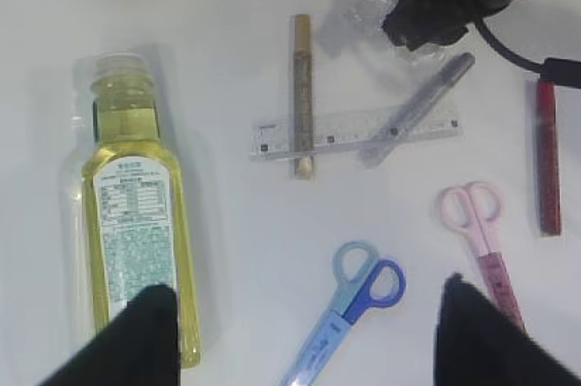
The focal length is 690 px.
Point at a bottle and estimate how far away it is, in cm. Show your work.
Position in the image: (137, 234)
Opposite edges: (86, 217), (184, 208)
Span in pixels = sqrt((184 - 86)**2 + (217 - 208)**2) = 98 px
Physical span ~ 5.8 cm
Depth = focal length * physical span / span in pixels = 690 * 5.8 / 98 = 40.8 cm
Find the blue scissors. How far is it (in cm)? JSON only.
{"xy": [354, 299], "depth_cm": 47.9}
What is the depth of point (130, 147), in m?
0.424
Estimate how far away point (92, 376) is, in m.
0.087
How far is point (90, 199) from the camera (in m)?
0.415
